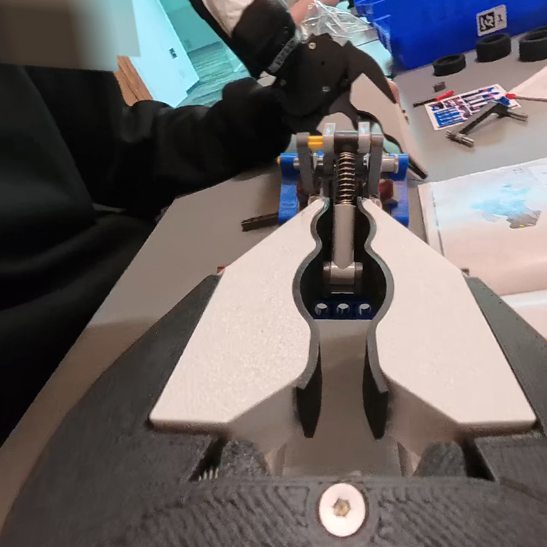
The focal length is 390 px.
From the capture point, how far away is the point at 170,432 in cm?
6.9

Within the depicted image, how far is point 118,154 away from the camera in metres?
0.457

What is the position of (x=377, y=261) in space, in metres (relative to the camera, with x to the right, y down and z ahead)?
(0.027, -0.003, 0.096)

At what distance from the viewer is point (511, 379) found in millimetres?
66

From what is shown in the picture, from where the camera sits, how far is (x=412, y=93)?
46.2cm

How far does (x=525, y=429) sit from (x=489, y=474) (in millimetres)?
11

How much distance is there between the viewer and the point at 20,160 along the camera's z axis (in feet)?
1.110

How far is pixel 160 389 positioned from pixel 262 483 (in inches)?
1.08

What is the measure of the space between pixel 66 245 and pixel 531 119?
0.425 m

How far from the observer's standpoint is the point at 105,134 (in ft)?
1.452

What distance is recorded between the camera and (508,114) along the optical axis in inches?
12.92

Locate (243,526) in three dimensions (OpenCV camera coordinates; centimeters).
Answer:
(-0.3, 3.0, 5.3)

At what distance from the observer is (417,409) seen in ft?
0.216

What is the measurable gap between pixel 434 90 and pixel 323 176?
40.4 cm

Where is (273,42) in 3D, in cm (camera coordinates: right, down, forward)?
(0.2, -16.9, 27.4)

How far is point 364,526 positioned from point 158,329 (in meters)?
0.054

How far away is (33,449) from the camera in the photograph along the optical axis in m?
0.265
